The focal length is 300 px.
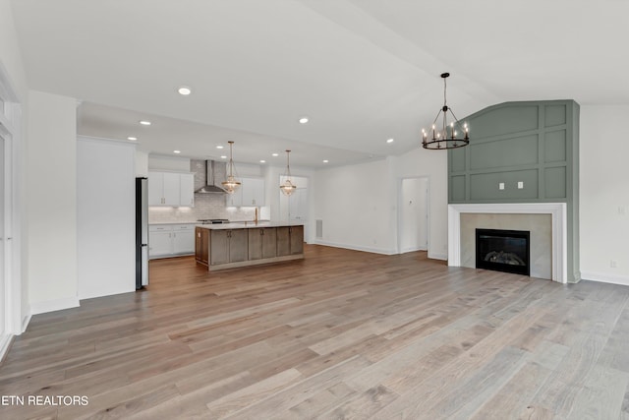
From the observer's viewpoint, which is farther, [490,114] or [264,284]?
[490,114]

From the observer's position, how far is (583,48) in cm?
330

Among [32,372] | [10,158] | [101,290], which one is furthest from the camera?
[101,290]

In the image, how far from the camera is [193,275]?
224 inches

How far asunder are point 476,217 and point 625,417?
15.9 ft

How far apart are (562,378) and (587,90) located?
173 inches

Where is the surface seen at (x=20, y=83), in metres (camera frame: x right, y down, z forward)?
(-3.00, -1.29, 3.07)

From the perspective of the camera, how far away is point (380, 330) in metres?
3.11

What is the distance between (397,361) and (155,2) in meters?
3.86

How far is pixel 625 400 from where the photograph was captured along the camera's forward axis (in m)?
2.02

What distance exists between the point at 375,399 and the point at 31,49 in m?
4.56

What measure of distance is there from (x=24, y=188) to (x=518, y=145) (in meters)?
7.48

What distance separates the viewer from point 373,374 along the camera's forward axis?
2.31 metres

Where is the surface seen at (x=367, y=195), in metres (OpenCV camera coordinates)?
(1.58, -0.44, 9.06)

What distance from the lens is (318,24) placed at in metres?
3.35

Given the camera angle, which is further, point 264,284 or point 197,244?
point 197,244

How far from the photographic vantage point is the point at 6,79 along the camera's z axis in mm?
2518

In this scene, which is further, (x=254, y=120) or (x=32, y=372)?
(x=254, y=120)

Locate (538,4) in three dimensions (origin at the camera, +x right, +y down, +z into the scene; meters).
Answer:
(1.98, -1.82, 2.67)

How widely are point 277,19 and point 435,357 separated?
3.63 metres

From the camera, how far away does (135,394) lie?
2059 mm

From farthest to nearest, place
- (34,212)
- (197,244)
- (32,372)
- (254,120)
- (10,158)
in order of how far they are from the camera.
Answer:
(197,244) → (254,120) → (34,212) → (10,158) → (32,372)

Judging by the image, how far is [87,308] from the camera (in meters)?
3.87
